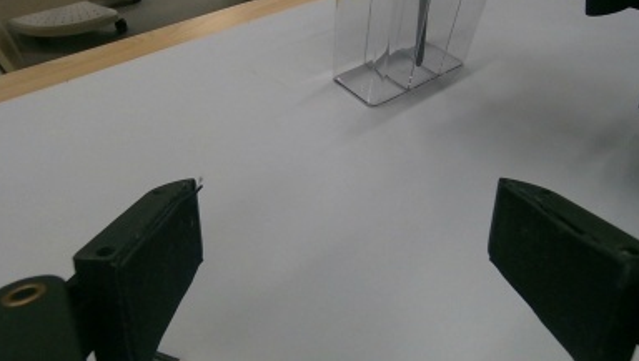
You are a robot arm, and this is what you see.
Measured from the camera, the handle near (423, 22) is 0.278 m away.
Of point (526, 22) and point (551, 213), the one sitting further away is point (526, 22).
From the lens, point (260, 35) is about 0.396 m away.
